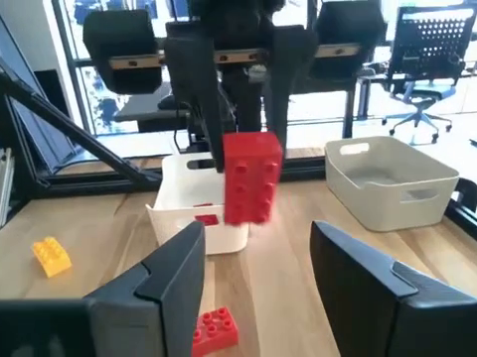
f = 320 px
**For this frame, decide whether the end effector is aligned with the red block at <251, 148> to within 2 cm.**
yes

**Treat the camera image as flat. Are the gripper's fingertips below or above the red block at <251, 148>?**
In the camera image, the gripper's fingertips are below the red block at <251, 148>.

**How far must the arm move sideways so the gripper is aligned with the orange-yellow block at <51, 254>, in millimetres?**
255 mm to the left or so.

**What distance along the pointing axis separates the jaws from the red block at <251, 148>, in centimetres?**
Looks like 7.6 cm.

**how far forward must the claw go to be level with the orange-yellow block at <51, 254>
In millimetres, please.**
276 mm.

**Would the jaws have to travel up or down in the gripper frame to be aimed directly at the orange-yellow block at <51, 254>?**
You'd move down.

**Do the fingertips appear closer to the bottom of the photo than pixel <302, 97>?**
Yes.

